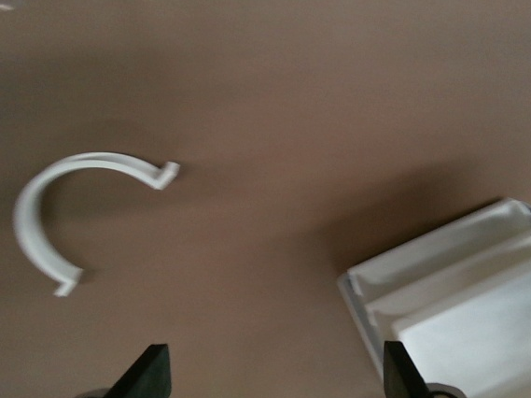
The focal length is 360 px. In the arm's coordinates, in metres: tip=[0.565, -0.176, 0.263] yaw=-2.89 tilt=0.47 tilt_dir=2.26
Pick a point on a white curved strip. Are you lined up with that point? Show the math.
White curved strip: at (34, 243)
Going straight down, the gripper lands at: (238, 152)
Offset right in the image ≈ -0.220 m
Offset up in the image ≈ -0.072 m
Image right, in the arm's axes = (cos(yaw), sin(yaw)) = (cos(-2.89), sin(-2.89)) = (-0.969, -0.249)
Image up, in the arm's axes = (-sin(yaw), cos(yaw)) = (0.249, -0.969)
Move = offset right × image right + offset up × image up = -0.220 × (-0.969, -0.249) + (-0.072) × (0.249, -0.969) = (0.195, 0.125) m
Target = tip + move = (0.565, -0.176) + (0.195, 0.125) = (0.760, -0.051) m
Distance to move = √(0.195² + 0.125²) = 0.232 m
Lined up (within 0.02 m)? 0.232 ≥ 0.02, so no
